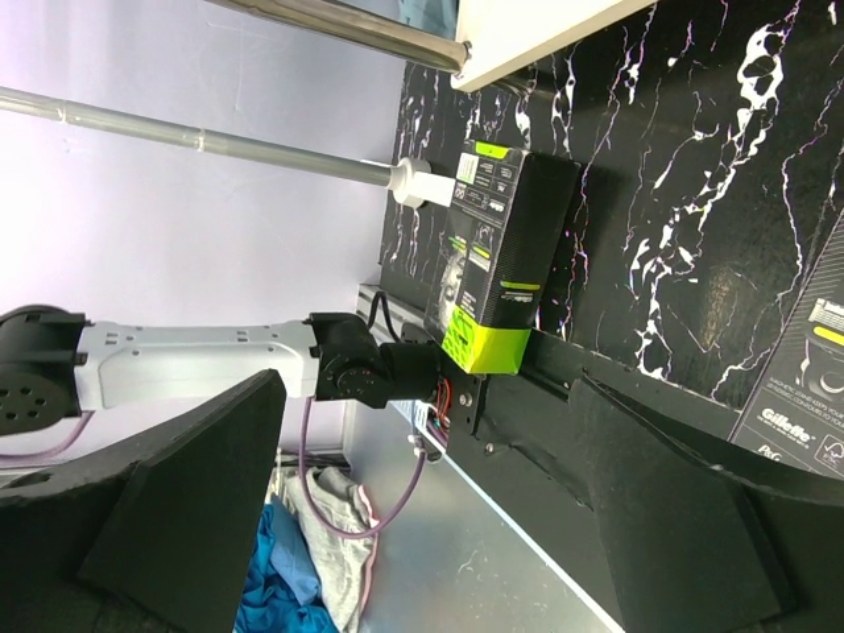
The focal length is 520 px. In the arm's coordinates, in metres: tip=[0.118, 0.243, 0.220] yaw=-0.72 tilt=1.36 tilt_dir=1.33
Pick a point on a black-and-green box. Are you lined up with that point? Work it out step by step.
Black-and-green box: pixel (511, 198)
Where the gripper would land if lowered straight down: (760, 393)
Offset right in the image: about -0.164 m
Offset up in the image: about 0.150 m
Image right, in the arm's axes = (cos(yaw), sin(yaw)) = (cos(-0.72), sin(-0.72)) = (0.752, -0.659)
Image up, in the arm's axes = (-sin(yaw), cos(yaw)) = (0.659, 0.752)
Move = offset right * image right + offset up * image up = -0.164 * (0.752, -0.659) + 0.150 * (0.659, 0.752) = (-0.024, 0.221) m
Goal = tip + move = (0.118, 0.243) + (-0.024, 0.221) = (0.094, 0.464) m
Distance to move = sqrt((-0.024)^2 + 0.221^2) = 0.222 m
Lined up (within 0.02 m)? 0.222 >= 0.02, so no
